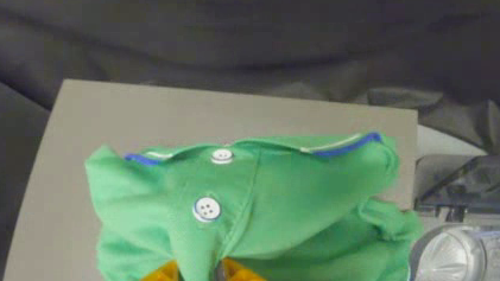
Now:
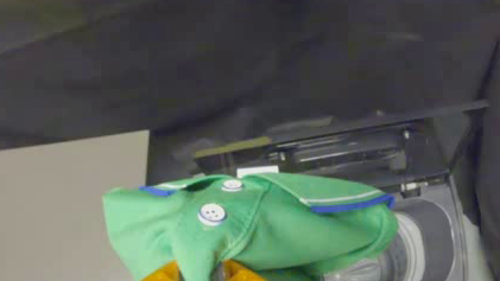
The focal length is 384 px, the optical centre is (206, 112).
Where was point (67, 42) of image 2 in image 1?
out of view
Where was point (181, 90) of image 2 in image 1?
[322, 32]
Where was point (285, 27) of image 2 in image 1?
out of view
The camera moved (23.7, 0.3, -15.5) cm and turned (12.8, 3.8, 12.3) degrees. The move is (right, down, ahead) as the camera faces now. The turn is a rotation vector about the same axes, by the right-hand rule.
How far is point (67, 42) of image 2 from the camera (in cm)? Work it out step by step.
Same point in image 1: out of view, so can't triangulate
Depth by eye ≈ 74.7 cm
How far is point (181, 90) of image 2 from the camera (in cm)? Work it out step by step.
Same point in image 1: (322, 32)
Lens distortion: too large to triangulate
Depth by eye ≈ 99.7 cm
